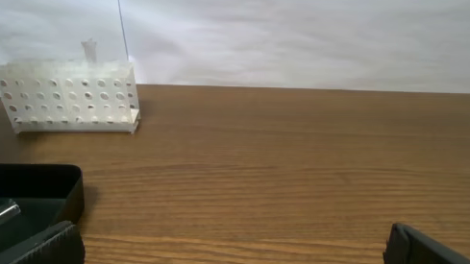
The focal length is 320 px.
fingertip closer (the tray at <34, 181> or the rack at <72, 97>) = the tray
